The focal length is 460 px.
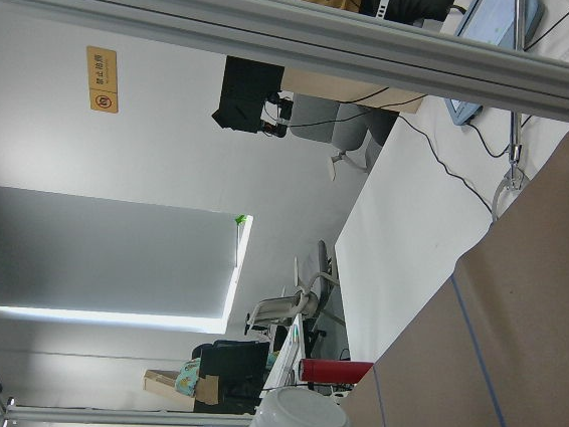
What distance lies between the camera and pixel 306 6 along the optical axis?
1.522 ft

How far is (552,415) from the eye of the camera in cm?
58.9

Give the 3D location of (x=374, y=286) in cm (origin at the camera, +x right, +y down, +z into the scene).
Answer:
(28.3, 23.1, 145.4)

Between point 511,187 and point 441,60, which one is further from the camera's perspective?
point 511,187

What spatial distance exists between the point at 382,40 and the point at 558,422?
51.8cm

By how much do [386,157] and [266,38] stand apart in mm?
1067

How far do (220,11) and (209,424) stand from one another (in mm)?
1197

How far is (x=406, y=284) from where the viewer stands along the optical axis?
1.247 metres

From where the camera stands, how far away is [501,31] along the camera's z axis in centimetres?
92.2

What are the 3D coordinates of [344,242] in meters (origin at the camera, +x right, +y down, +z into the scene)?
(0.231, 0.112, 1.784)

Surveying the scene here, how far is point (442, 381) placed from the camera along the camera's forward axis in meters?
0.844

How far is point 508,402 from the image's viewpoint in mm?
672

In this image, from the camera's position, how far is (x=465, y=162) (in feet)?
3.419

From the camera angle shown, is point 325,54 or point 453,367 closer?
point 325,54

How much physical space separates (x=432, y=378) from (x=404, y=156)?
68.4 centimetres

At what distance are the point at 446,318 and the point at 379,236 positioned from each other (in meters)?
0.617

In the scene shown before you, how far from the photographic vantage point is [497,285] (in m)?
0.727

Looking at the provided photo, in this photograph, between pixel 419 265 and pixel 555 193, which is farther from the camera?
pixel 419 265

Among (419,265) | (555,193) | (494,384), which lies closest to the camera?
(555,193)

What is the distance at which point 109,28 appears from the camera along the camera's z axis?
1.503 feet

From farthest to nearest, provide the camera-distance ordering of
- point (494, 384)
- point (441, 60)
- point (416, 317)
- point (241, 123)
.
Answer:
point (241, 123) > point (416, 317) > point (494, 384) > point (441, 60)

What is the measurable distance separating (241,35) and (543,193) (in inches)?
18.63

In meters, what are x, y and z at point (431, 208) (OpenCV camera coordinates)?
(0.371, -0.013, 1.163)
